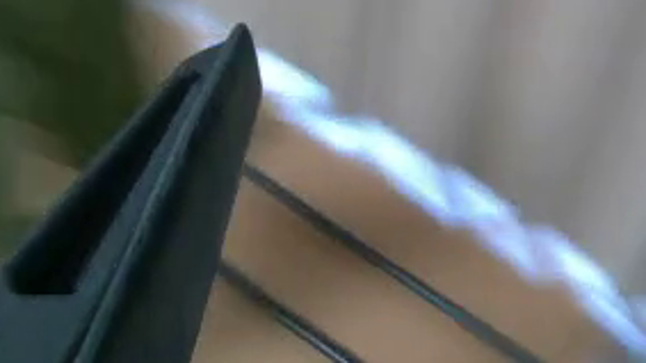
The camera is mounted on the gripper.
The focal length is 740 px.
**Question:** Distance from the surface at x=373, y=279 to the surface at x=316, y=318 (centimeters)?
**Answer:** 9.8

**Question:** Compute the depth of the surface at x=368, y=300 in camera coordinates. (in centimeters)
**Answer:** 107.9

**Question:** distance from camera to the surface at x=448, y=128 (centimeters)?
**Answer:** 113.6

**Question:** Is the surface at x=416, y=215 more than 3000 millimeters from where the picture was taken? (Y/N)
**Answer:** N

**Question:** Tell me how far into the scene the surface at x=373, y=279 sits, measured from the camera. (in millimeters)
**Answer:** 1100

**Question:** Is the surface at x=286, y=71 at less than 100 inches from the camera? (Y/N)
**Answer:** Y

